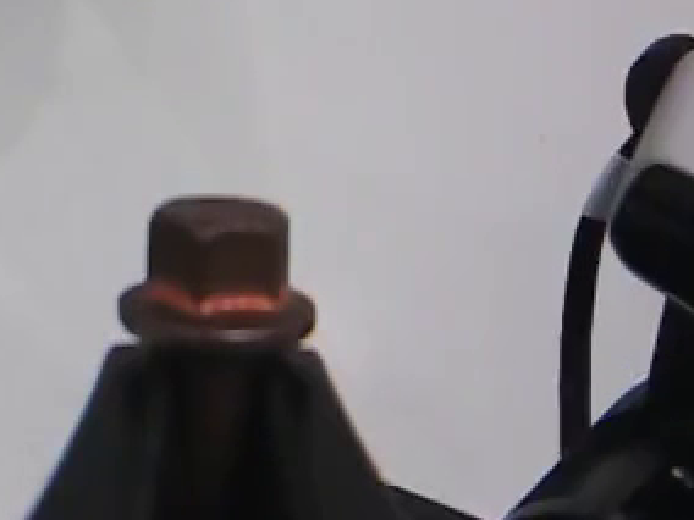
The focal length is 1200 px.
Which object, pixel column 40, row 411 or pixel column 553, row 267, has more distance to the camera?

pixel column 553, row 267

Could you figure out which of pixel column 357, row 101 and pixel column 279, row 316 is farther away?

pixel column 357, row 101

distance from camera to pixel column 150, row 377 in centimetres? No need to be exact.

~11 centimetres

Say the depth of pixel column 164, row 469. In centimetres, please. No need to be exact.

~10 centimetres

how far apart pixel column 191, row 260 and pixel column 357, row 101
In centimetres, please. No need to be exact.

~52 centimetres

Distance of pixel column 191, row 260 from the lens in centimetres? No need to be exact.

~11 centimetres

